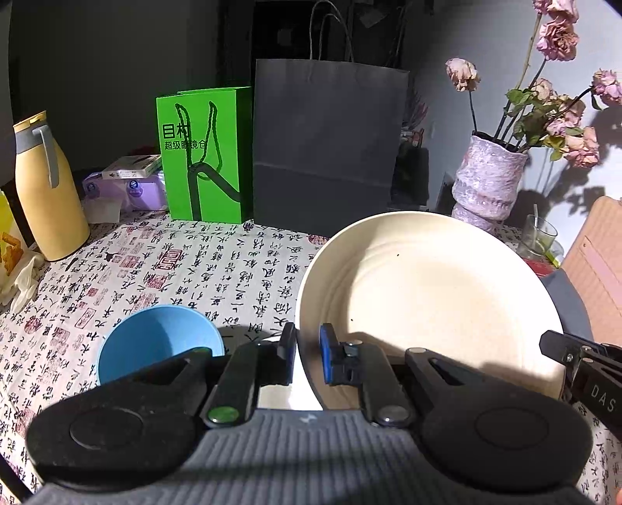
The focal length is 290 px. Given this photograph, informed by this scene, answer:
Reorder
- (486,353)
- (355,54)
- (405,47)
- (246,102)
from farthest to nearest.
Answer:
1. (355,54)
2. (405,47)
3. (246,102)
4. (486,353)

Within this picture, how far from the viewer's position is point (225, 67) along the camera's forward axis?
3.102 meters

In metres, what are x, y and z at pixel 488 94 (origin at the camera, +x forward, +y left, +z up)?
(0.989, -0.824, 0.756)

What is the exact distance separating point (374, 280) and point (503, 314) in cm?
11.2

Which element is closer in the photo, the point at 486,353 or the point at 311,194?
the point at 486,353

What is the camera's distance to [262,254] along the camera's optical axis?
529mm

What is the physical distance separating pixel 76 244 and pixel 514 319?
75.7 cm

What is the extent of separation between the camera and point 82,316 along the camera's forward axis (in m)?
0.371

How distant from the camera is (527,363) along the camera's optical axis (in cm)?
16.0

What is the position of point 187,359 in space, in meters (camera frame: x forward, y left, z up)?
(0.082, 0.038, -0.032)

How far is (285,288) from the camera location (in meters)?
0.464

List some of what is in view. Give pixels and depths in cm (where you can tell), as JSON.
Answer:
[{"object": "large cream plate", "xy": [428, 295], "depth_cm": 20.6}, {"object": "blue bowl", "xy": [156, 342], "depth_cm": 32.6}, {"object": "black paper bag", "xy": [327, 152], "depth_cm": 48.0}, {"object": "yellow bottle", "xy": [47, 194]}, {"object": "patterned tablecloth", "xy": [218, 264], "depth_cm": 49.8}, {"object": "green bag", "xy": [206, 155], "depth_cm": 51.8}]

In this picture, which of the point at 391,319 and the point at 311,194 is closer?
the point at 391,319

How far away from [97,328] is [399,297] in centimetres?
43.5

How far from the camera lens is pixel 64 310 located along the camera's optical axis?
1.210ft

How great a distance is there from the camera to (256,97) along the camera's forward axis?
452 mm

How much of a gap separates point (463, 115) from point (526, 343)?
153.1cm

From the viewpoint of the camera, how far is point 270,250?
0.539m
